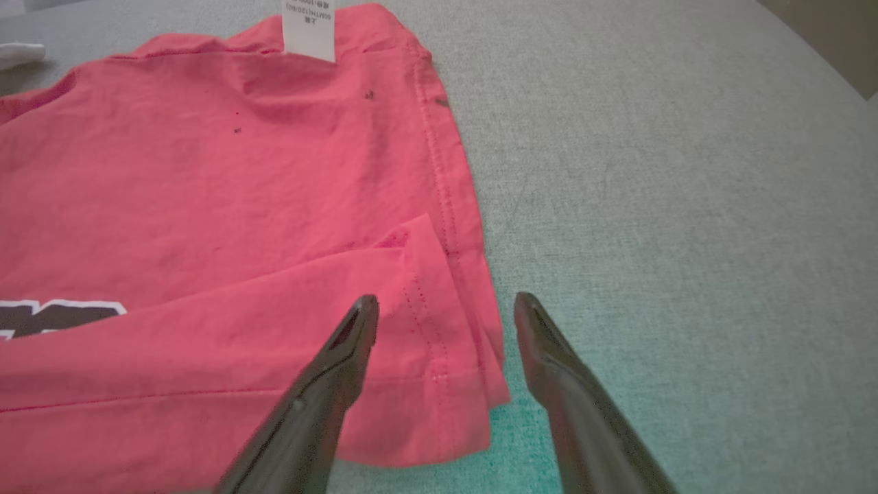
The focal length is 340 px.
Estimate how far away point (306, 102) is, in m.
0.168
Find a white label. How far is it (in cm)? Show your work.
Location: (309, 28)
Edges: (282, 31), (334, 31)
Span in pixels = 334 − 282 = 52 px
Real span ≈ 2.5 cm
Depth = focal length × real span ÷ span in pixels = 340 × 2.5 ÷ 52 = 16.3 cm
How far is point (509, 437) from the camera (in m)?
0.123
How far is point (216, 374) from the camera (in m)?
0.107
